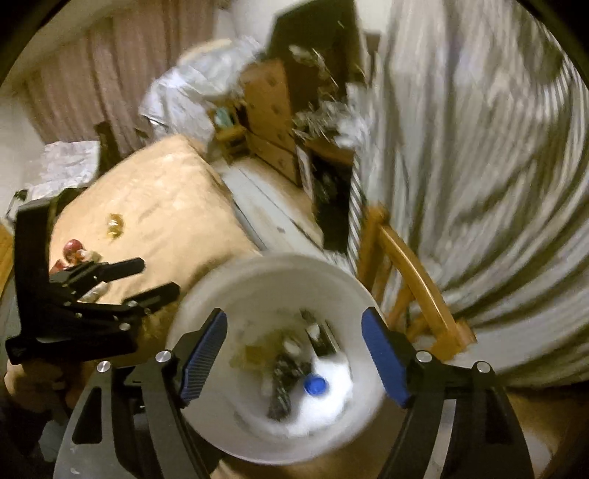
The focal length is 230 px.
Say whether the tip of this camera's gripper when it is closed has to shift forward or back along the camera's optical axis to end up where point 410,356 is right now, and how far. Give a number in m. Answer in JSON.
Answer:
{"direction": "back", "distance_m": 0.053}

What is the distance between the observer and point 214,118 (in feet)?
5.672

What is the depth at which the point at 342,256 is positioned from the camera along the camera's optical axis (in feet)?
3.093

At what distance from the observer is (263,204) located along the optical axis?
1.392m

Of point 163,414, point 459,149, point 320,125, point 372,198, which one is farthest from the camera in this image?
point 320,125

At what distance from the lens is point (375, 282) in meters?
0.443

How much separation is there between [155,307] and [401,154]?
618 millimetres

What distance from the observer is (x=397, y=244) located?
0.322m

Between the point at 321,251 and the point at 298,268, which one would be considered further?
the point at 321,251

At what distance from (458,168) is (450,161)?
2.5cm

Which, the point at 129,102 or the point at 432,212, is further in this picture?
the point at 129,102

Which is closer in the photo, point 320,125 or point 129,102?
point 320,125

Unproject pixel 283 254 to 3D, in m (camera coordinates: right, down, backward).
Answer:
(-0.015, 0.005, -0.302)

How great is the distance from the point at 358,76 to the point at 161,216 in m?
1.213

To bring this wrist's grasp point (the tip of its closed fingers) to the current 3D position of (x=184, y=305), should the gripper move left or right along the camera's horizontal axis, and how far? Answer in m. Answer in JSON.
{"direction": "left", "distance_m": 0.149}

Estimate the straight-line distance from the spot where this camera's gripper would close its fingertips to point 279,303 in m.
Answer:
0.249

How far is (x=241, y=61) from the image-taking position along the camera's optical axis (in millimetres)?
1456

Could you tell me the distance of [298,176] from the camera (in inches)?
54.35

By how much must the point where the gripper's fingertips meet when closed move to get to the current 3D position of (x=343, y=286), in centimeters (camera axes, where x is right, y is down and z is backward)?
(6.1, 0.9, -15.7)

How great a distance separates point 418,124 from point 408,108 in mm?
55

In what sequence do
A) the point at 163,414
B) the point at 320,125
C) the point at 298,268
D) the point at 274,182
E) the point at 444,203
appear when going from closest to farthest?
the point at 163,414, the point at 298,268, the point at 444,203, the point at 320,125, the point at 274,182

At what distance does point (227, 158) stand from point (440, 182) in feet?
6.132

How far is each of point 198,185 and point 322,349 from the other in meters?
0.508

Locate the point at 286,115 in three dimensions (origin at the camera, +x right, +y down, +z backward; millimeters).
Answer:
(-47, -756, -1101)

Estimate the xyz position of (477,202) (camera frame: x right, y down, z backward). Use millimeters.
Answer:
(428, -114, -394)

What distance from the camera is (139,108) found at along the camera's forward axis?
5.559ft

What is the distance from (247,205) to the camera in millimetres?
1413
